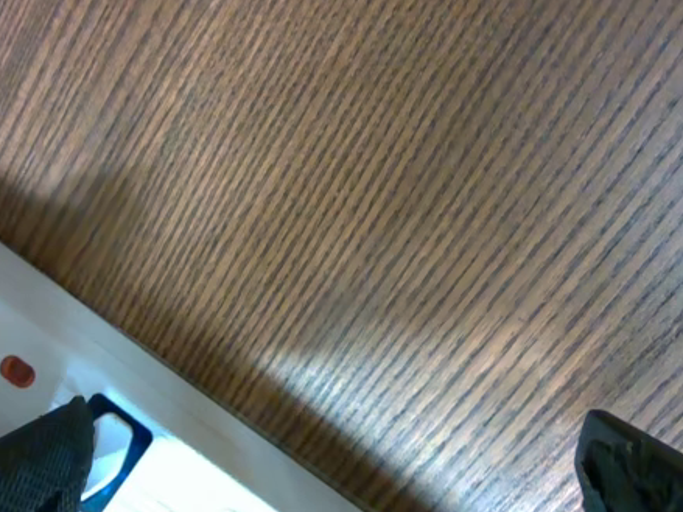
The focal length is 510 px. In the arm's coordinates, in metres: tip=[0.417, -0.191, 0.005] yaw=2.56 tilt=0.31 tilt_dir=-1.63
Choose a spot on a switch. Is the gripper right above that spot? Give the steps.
Switch: pixel (114, 433)
Going straight down, the gripper lands at: (347, 392)
Offset right in the image ≈ -0.044 m
Offset up in the image ≈ -0.004 m
Image right, in the arm's axes = (cos(yaw), sin(yaw)) = (cos(2.56), sin(2.56)) = (-0.836, 0.549)
Image up, in the arm's axes = (-sin(yaw), cos(yaw)) = (-0.549, -0.836)
Move = offset right · image right + offset up · image up = -0.044 · (-0.836, 0.549) + (-0.004) · (-0.549, -0.836) = (0.039, -0.021) m
Target = tip + move = (0.417, -0.191) + (0.039, -0.021) = (0.456, -0.212) m
Distance to move = √(0.039² + (-0.021)²) = 0.044 m
Lined up (within 0.02 m)? 0.044 ≥ 0.02, so no
